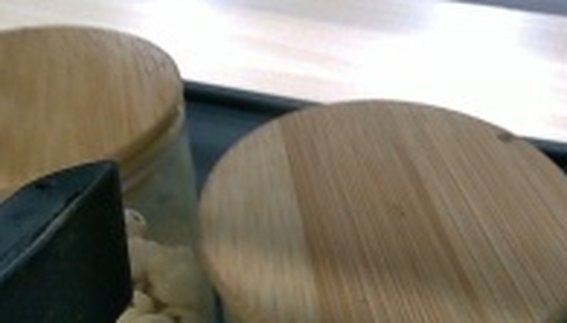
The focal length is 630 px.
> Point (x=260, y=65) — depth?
Somewhere near 39.0cm.
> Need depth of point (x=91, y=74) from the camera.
Depth: 16.8cm.
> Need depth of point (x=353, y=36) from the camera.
Close to 41.9cm.
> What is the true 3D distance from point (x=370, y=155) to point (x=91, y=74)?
Best guess: 7.6cm.
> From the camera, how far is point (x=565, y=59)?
Close to 38.7cm.
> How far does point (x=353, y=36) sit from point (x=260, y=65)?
Approximately 7.2cm.
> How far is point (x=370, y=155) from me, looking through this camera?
Roughly 14.6cm from the viewpoint.
